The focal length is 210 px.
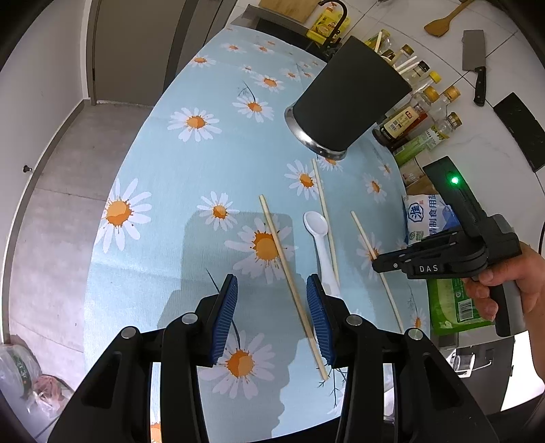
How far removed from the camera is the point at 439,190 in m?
0.135

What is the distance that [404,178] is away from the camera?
38.7 cm

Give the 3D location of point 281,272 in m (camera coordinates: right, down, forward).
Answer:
(0.007, 0.040, 0.187)

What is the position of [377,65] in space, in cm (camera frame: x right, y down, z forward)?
(11.4, -17.9, 15.9)

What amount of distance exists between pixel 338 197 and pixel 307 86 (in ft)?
0.953

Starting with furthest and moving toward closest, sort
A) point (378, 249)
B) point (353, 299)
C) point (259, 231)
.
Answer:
point (378, 249) → point (353, 299) → point (259, 231)

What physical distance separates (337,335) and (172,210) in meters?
0.153

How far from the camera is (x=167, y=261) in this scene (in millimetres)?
146

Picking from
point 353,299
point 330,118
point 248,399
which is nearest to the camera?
point 248,399

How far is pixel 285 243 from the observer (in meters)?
0.201

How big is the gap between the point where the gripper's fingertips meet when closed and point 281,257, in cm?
6.3

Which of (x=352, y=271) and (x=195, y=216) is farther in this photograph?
(x=352, y=271)

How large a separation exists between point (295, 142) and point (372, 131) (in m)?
0.294

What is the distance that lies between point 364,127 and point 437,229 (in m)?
0.236

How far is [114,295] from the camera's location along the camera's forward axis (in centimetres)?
11.6

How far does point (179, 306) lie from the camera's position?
0.451ft

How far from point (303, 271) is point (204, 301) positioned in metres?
0.122

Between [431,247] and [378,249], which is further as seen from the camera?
[378,249]

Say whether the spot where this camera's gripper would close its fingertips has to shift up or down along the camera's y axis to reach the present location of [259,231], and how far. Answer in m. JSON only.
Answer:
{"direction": "up", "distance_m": 0.031}

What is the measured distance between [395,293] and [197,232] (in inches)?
10.51

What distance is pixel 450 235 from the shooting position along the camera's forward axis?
0.581 feet

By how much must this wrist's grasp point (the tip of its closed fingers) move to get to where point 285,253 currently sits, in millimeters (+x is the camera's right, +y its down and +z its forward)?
(11, -11, 67)

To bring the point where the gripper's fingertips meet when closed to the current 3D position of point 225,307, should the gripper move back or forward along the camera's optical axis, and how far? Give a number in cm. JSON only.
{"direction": "back", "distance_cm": 3.8}

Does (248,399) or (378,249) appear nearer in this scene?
(248,399)

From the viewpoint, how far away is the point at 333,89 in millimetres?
211

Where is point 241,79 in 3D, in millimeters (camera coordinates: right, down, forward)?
(-54, -247, 283)

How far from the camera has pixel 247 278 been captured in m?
0.171
